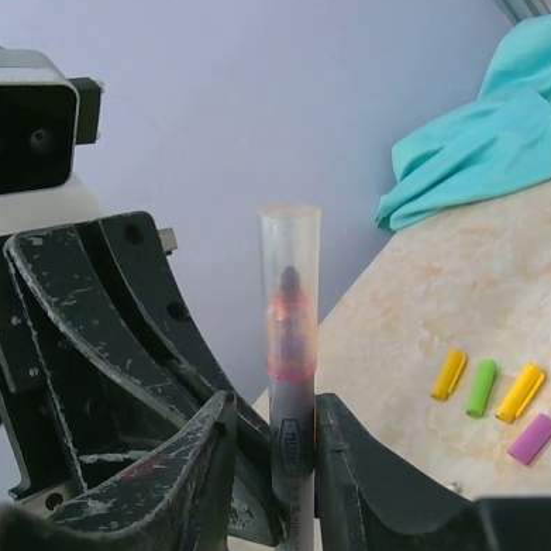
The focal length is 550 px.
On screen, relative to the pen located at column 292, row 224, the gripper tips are lower.
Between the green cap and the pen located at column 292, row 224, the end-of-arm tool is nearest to the pen.
